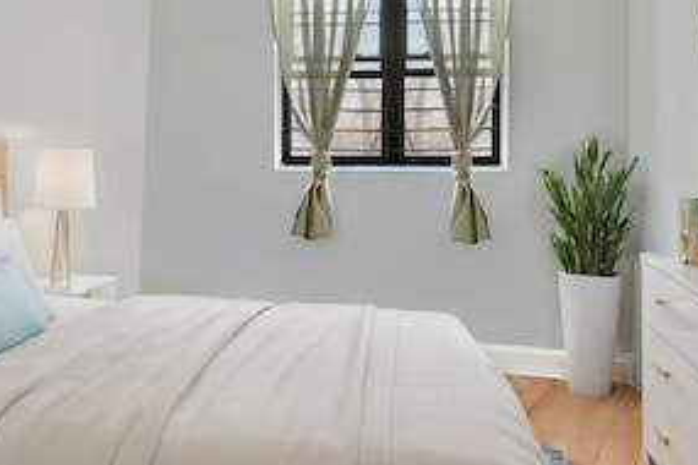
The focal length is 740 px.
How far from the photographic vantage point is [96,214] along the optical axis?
375 centimetres

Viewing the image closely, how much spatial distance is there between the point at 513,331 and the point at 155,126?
2396 mm

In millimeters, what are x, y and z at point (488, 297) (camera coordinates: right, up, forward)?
(780, -344, 4234)

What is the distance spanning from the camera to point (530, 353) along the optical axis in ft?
13.8

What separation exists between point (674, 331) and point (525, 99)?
1.87 metres

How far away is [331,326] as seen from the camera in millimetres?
2450

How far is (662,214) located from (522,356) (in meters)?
1.11

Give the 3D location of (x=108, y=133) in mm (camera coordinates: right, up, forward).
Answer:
(-1281, 536, 3864)

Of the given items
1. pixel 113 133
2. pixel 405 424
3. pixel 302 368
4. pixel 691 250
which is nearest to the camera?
pixel 405 424

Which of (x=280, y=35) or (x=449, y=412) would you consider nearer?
(x=449, y=412)

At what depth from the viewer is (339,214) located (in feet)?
14.1

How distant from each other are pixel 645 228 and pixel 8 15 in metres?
3.24

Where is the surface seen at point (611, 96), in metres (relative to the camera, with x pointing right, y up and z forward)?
(1.46, 0.76, 4.04)

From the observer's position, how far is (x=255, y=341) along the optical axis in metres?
2.28

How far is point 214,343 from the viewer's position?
2.19m

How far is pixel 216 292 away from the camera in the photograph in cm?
443

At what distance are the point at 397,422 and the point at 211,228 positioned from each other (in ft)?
9.44

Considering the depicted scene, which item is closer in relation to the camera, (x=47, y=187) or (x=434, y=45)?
(x=47, y=187)

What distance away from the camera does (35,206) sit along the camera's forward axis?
10.1ft

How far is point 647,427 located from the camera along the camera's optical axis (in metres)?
2.93

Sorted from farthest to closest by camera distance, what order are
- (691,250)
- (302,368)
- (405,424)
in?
(691,250)
(302,368)
(405,424)

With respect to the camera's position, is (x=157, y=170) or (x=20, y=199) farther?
(x=157, y=170)

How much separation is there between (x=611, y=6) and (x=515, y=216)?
1.29 m
